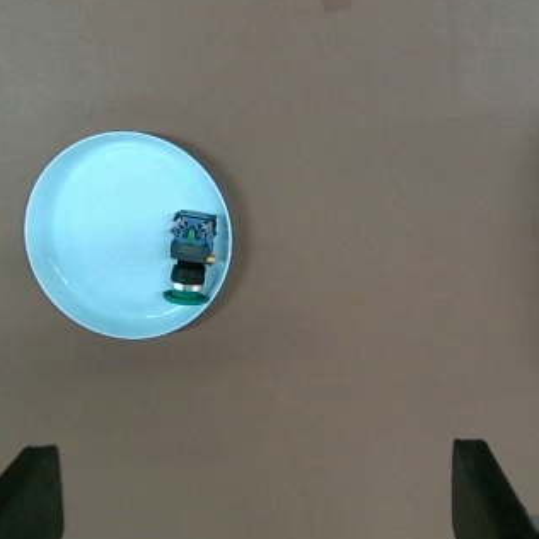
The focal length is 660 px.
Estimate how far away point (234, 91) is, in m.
0.57
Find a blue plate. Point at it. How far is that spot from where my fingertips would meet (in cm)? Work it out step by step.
Where the fingertips would meet: pixel (260, 453), depth ≈ 16.4 cm
Blue plate: pixel (84, 256), depth ≈ 60.0 cm
Ahead = object depth − fingertip depth = 60.0 − 16.4 = 43.6 cm
Right of the fingertips ≈ -18.8 cm
Down from the fingertips ≈ -1.4 cm
Distance = √(ahead² + right² + down²) = √(43.6² + (-18.8)² + (-1.4)²) = 47.5 cm
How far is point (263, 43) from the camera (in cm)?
56.4
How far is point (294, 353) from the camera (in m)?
0.60
